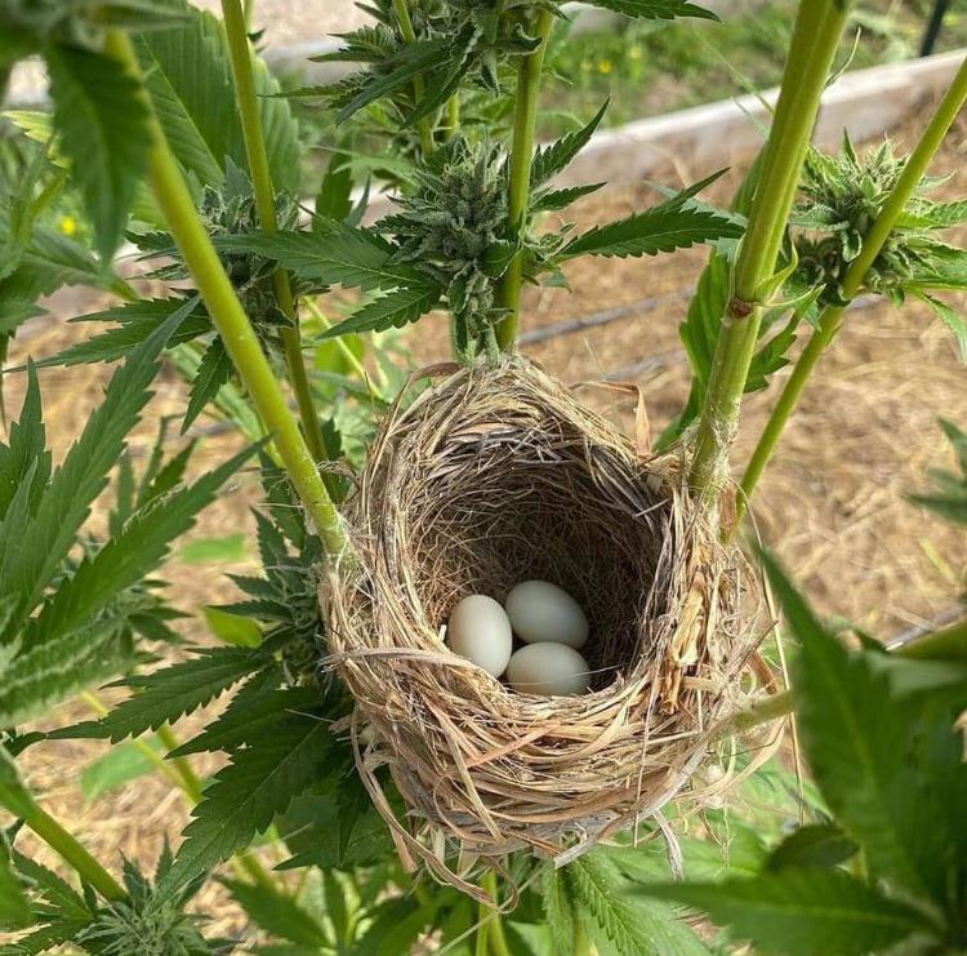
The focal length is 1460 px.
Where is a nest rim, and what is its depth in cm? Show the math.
Pixel: (466, 710)
Edges: (500, 365), (558, 861)
Apparent size = √((558 - 500)² + (861 - 365)²) = 499 px
Actual size ≈ 9.3 cm
Depth = focal length · actual size / apparent size = 1460 · 9.3 / 499 = 27.2 cm
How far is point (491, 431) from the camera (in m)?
0.32
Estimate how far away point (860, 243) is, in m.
0.26
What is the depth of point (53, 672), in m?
0.19
